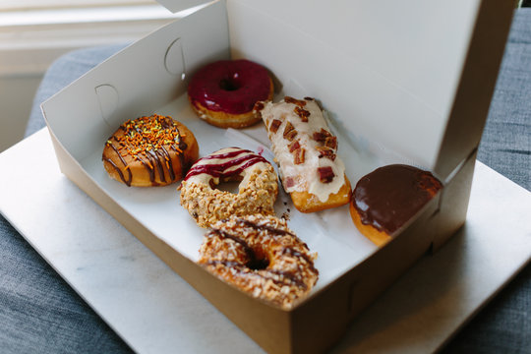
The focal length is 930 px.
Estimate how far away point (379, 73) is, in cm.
78.9
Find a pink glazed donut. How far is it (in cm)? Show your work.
Position in the image: (229, 92)
Edge pixels: (190, 101), (271, 83)
Apparent size = sqrt((271 - 190)^2 + (101 - 83)^2) = 83 px
Physical size ≈ 8.3 cm
Distance from the camera = focal length * physical size / apparent size = 930 * 8.3 / 83 = 93.0 cm
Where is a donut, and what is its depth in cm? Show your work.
Position in the image: (260, 258)
Edge pixels: (206, 235), (315, 282)
Apparent size = sqrt((315 - 206)^2 + (282 - 235)^2) = 119 px
Physical size ≈ 9.6 cm
Distance from the camera = focal length * physical size / apparent size = 930 * 9.6 / 119 = 75.0 cm
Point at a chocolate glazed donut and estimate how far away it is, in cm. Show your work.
Position in the image: (390, 200)
Edge pixels: (356, 224), (430, 172)
Apparent size = sqrt((430 - 356)^2 + (224 - 172)^2) = 90 px
Physical size ≈ 7.7 cm
Distance from the camera = focal length * physical size / apparent size = 930 * 7.7 / 90 = 79.6 cm
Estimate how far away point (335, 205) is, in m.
0.823
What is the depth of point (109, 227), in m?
0.820
